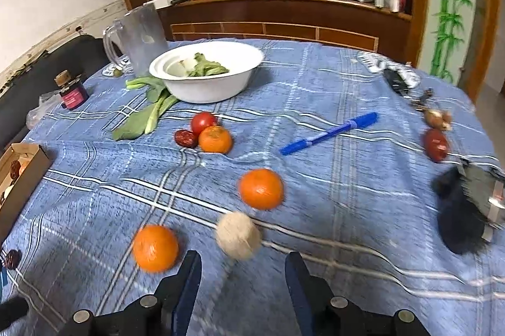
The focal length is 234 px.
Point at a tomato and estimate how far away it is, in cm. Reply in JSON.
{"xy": [203, 121], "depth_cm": 23.2}
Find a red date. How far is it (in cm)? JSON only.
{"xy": [436, 144], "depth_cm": 18.0}
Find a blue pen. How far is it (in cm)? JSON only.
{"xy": [329, 134], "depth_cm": 22.3}
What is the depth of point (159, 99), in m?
0.304
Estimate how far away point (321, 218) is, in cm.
16.7
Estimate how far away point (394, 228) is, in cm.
15.7
